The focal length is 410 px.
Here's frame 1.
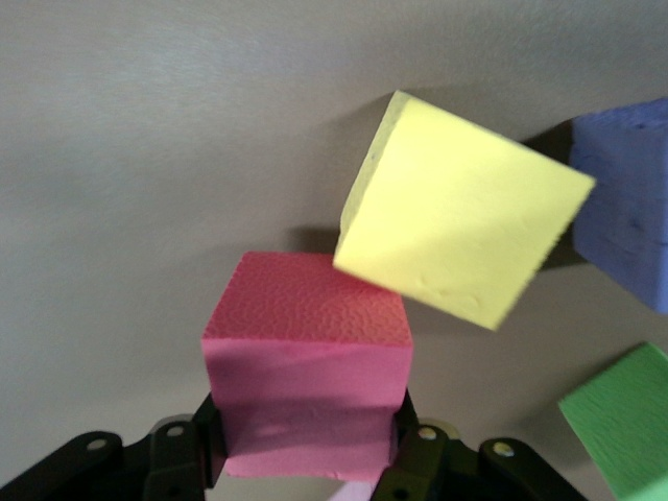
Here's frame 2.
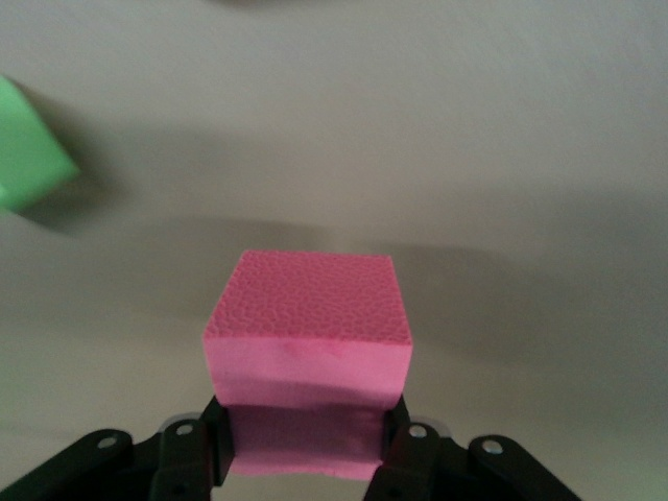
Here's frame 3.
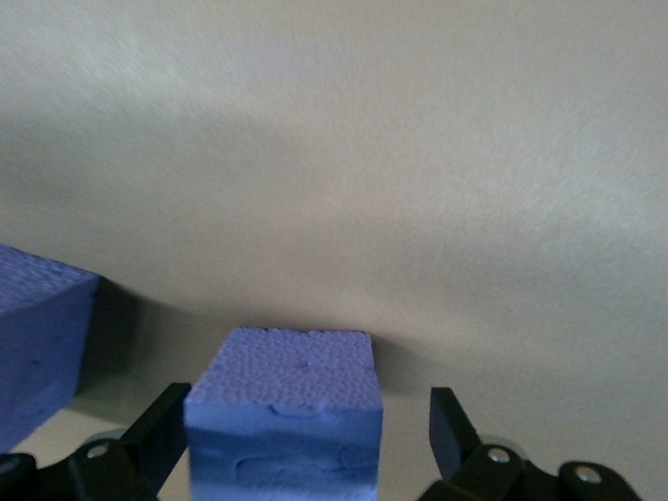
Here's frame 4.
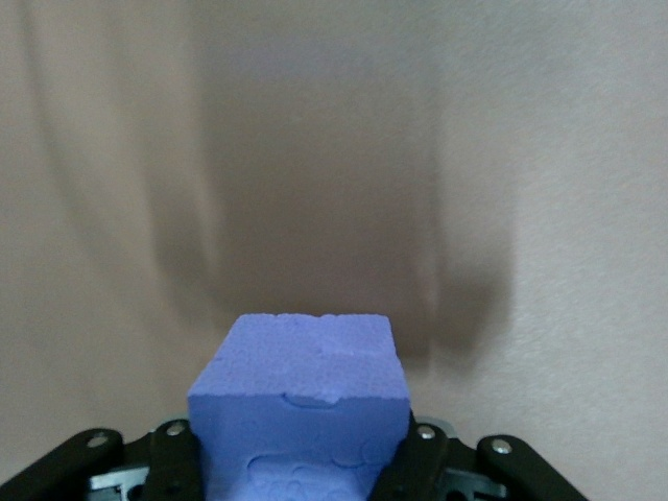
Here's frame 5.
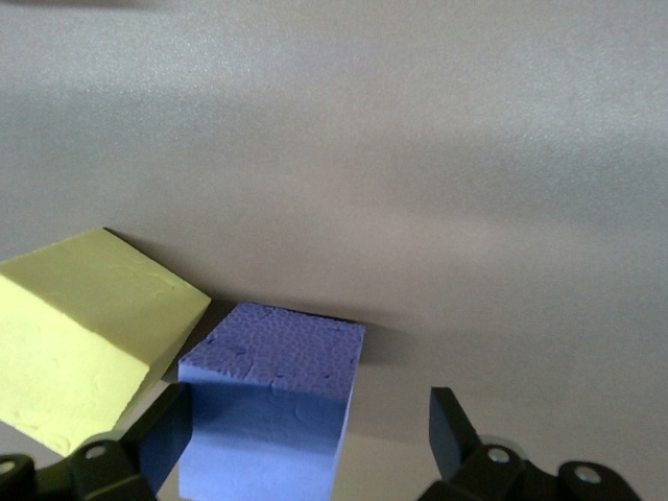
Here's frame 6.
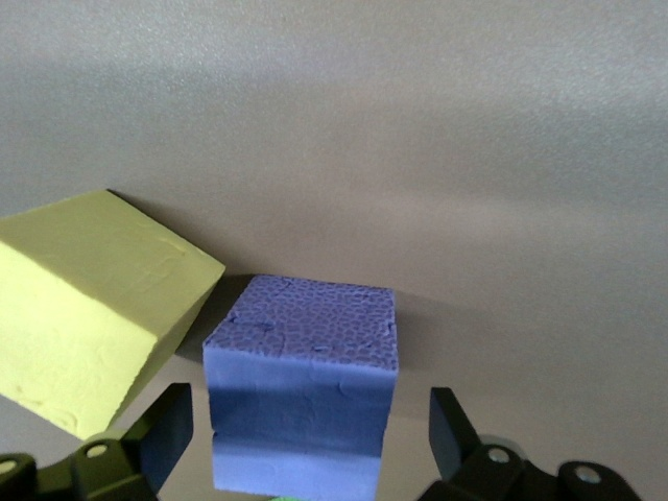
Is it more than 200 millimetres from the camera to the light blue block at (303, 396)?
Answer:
Nope
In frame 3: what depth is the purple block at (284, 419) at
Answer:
113 millimetres
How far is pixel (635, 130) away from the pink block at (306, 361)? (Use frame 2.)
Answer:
230 millimetres
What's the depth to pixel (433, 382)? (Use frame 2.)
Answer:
292 millimetres
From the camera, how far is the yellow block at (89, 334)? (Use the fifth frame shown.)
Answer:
140 millimetres
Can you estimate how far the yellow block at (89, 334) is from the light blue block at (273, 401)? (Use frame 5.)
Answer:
69 millimetres
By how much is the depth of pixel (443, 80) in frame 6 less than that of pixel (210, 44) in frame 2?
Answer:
79 millimetres
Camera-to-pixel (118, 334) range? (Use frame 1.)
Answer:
229 millimetres
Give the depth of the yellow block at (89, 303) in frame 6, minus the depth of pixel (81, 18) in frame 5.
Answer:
-36 millimetres
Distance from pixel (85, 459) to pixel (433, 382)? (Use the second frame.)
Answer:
237 millimetres
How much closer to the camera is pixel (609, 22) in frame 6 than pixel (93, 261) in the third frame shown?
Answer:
36 millimetres
